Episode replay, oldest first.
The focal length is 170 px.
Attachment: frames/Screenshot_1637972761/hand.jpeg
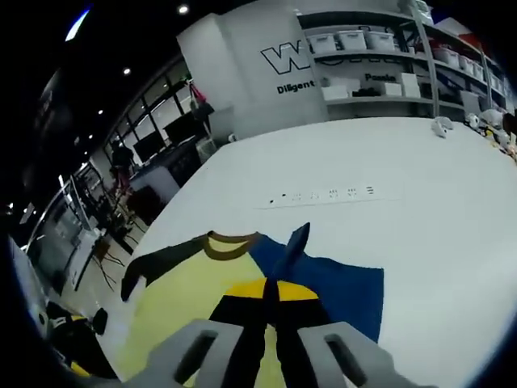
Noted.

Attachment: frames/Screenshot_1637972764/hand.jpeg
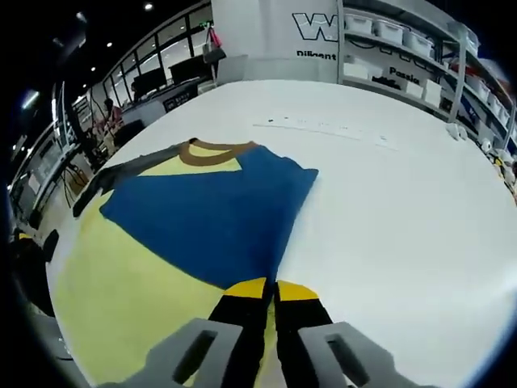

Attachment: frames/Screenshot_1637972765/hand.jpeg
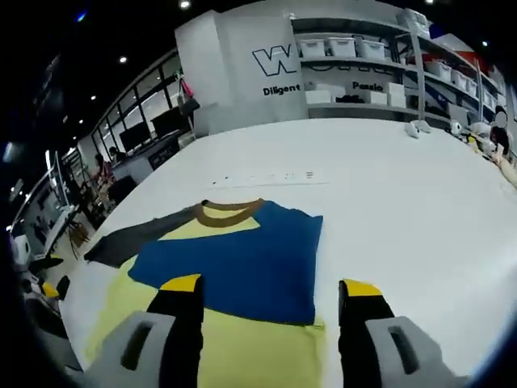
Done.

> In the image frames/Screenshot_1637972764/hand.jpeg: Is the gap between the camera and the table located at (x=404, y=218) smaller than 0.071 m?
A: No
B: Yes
A: No
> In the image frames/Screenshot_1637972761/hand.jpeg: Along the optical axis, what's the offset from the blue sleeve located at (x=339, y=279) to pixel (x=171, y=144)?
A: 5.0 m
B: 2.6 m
B: 2.6 m
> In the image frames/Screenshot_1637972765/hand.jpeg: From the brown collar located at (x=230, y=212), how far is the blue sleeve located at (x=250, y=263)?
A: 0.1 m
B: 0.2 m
A: 0.1 m
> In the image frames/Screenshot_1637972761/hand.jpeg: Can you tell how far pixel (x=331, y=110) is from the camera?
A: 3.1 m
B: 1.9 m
B: 1.9 m
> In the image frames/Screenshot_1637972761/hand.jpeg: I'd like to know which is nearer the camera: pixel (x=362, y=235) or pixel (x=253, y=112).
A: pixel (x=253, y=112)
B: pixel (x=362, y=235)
B: pixel (x=362, y=235)
